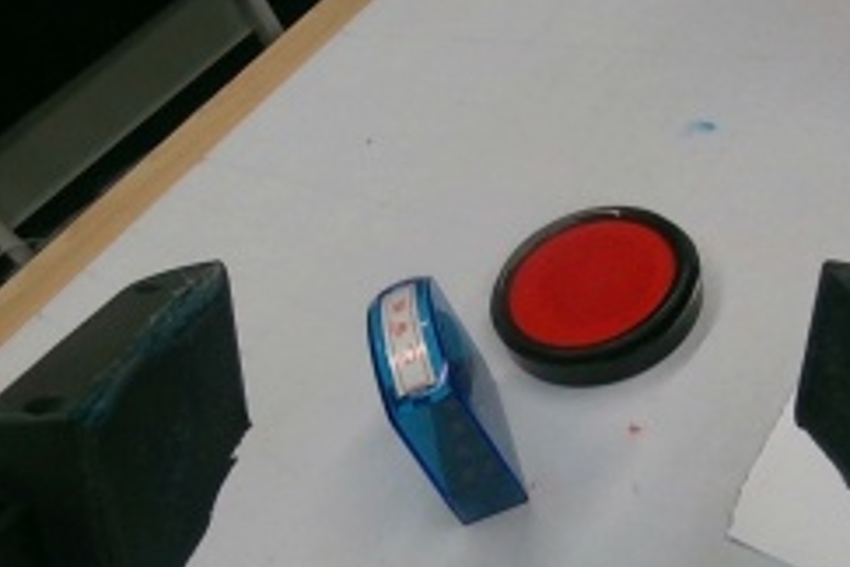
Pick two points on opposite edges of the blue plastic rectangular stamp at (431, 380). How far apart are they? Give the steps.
Actual size ≈ 6.9 cm
Endpoints: (386, 290), (496, 509)
Apparent size = √((496 - 386)² + (509 - 290)²) = 245 px
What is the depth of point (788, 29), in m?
0.314
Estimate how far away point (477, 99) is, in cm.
36.5
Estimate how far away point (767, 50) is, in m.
0.311
